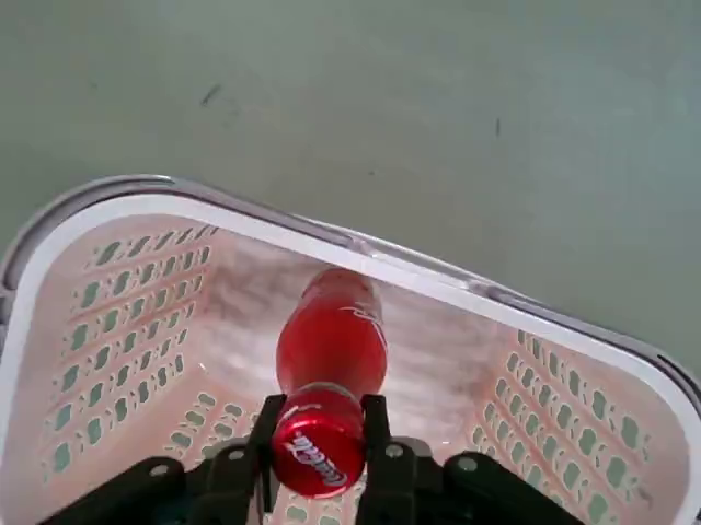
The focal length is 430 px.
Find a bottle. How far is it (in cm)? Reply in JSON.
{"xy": [332, 345], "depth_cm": 16.9}
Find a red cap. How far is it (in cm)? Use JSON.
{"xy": [318, 438], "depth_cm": 11.6}
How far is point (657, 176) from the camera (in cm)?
29.8
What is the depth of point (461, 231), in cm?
31.6
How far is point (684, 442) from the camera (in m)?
0.168
